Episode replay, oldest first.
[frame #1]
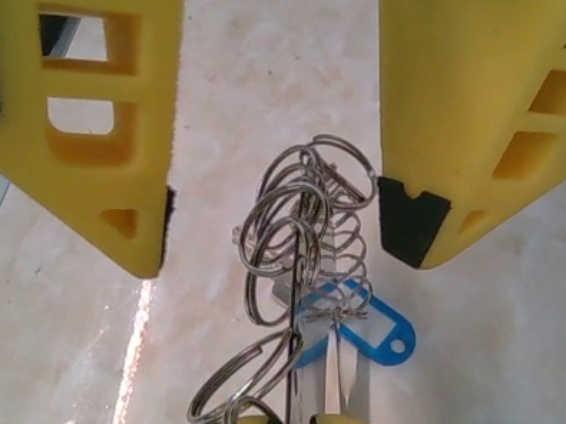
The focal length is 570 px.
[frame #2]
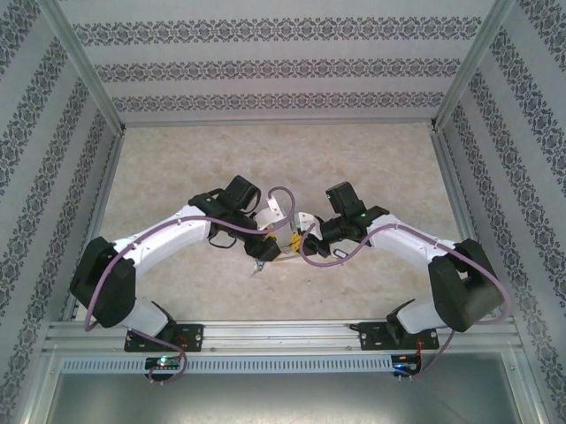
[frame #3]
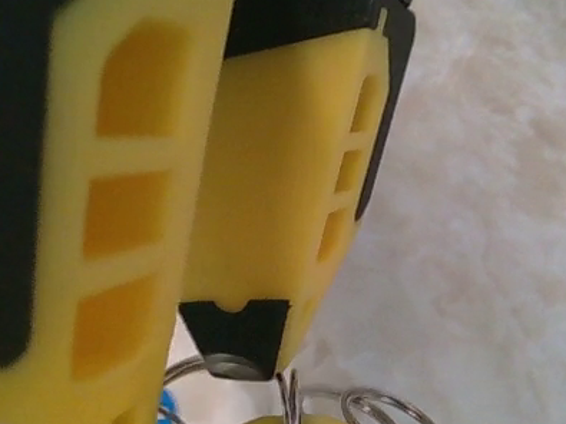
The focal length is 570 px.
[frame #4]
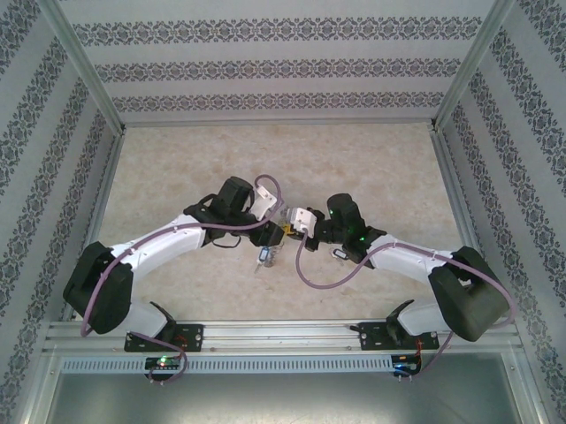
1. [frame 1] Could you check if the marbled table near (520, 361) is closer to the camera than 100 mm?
Nope
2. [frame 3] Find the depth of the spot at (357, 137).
Roughly 97 mm.
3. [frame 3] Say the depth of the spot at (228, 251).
About 100 mm from the camera.
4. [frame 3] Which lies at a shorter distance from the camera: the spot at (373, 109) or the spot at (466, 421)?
Closer: the spot at (373, 109)
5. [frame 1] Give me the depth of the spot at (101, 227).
Close to 78 mm.
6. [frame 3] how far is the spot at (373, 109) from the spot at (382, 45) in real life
Close to 11 mm.
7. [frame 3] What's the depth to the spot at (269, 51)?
Depth: 92 mm.
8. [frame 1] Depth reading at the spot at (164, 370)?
Estimated at 220 mm.
